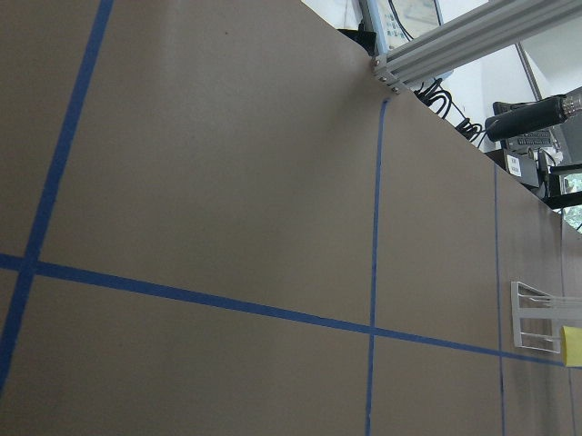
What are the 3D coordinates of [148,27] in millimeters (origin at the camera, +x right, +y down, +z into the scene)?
(-134, -181, 397)

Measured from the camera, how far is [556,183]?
1.43 meters

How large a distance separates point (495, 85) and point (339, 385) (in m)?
1.12

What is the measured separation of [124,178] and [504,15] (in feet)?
1.55

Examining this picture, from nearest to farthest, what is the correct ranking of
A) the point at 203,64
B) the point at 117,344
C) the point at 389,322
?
1. the point at 117,344
2. the point at 203,64
3. the point at 389,322

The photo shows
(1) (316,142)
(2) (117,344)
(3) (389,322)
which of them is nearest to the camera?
(2) (117,344)

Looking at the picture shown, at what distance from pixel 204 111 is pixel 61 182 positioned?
156 mm

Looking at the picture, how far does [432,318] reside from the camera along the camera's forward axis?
657 mm

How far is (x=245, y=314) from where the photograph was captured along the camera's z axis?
424 millimetres

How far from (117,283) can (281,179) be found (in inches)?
8.45

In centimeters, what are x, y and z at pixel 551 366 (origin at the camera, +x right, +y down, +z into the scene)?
(59.6, 33.5, 96.4)

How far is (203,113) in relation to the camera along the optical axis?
425 millimetres

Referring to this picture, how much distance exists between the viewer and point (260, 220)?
45.5 centimetres

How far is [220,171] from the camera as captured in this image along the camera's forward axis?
430 mm

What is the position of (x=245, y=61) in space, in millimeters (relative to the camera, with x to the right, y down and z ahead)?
(-52, -178, 472)

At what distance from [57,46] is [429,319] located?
586 millimetres

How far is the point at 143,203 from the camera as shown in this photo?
36.9 cm

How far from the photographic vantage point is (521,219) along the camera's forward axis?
97.4cm

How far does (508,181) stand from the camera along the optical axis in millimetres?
955

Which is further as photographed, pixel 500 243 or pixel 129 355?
pixel 500 243

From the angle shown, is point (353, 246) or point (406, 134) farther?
point (406, 134)

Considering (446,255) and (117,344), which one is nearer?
(117,344)

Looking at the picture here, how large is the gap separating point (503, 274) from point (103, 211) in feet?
2.59
